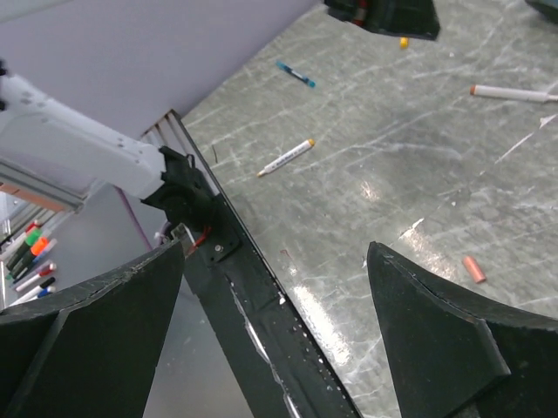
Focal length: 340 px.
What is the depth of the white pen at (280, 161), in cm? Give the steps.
True size: about 11.3 cm
Endpoints: (257, 176), (313, 141)
Size in pixels = sqrt((313 - 257)^2 + (176 - 141)^2) = 66 px
Distance = focal length * true size / size in pixels = 340 * 11.3 / 66 = 58.2 cm
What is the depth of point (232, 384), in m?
0.471
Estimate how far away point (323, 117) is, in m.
0.593
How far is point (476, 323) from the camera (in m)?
0.064
